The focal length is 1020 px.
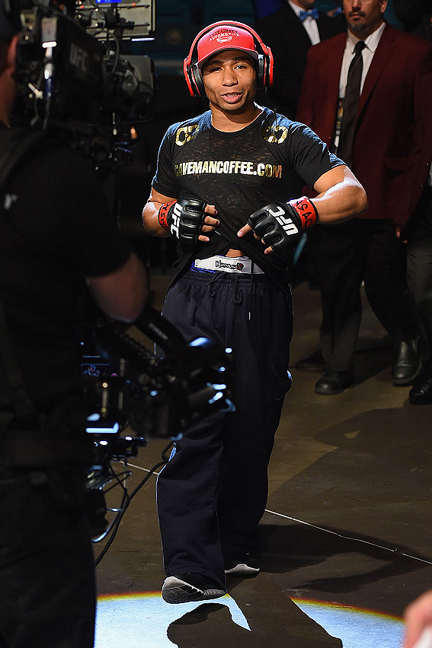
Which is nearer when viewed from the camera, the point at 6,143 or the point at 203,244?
the point at 6,143

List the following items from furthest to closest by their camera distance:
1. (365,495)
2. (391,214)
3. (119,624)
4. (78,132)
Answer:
(391,214)
(365,495)
(119,624)
(78,132)

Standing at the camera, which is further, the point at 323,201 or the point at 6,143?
the point at 323,201

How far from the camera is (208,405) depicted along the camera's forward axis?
2365mm

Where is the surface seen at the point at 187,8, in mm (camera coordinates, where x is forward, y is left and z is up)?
(9979, 278, 3113)

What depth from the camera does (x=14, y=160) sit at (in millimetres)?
1967

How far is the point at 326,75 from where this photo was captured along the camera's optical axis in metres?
6.07

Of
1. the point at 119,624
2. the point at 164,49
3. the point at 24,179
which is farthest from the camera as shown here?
the point at 164,49

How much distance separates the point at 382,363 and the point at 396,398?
2.33ft

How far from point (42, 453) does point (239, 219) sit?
68.8 inches

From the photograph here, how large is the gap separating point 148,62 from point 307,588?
6.62 ft

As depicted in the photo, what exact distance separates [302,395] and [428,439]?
38.6 inches

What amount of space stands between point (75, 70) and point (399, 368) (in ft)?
14.0

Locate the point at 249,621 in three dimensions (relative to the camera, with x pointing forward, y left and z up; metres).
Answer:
(3.48, -0.11, -1.01)

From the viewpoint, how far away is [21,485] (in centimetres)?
208

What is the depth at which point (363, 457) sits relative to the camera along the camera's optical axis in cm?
500

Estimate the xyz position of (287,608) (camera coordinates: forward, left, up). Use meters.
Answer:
(3.58, -0.25, -0.99)

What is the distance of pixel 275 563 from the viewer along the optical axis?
3951 millimetres

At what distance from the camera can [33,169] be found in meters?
2.01

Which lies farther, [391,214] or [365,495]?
[391,214]

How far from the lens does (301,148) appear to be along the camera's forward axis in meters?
3.63

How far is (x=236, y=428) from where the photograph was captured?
3668mm

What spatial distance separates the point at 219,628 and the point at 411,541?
1.00 m
